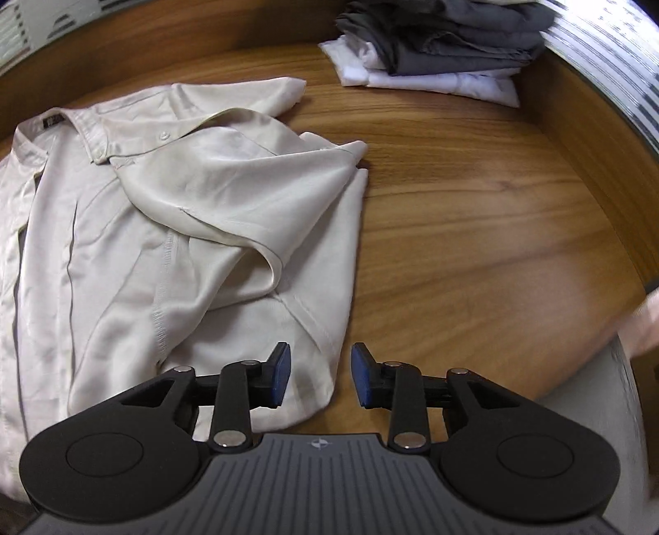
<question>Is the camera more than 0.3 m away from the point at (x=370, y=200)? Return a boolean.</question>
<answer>false</answer>
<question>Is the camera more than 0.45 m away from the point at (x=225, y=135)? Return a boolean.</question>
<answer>false</answer>
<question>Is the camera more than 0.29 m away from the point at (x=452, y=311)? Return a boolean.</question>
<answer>false</answer>
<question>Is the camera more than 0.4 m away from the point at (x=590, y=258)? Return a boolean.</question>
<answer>false</answer>
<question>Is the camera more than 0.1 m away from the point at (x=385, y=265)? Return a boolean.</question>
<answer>true</answer>
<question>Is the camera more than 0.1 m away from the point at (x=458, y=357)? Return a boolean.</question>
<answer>true</answer>
